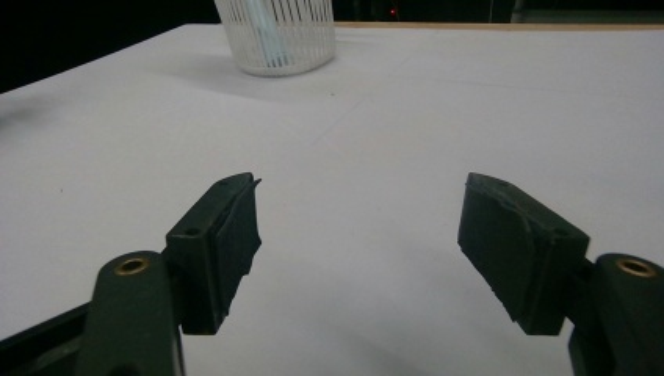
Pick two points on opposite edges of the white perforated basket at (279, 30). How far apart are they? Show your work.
Physical span ≈ 11.8 cm
Edges: (227, 37), (334, 37)
Span in pixels = 334 − 227 = 107 px
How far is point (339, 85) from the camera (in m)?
0.331
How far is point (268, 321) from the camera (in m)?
0.148
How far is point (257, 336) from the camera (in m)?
0.144
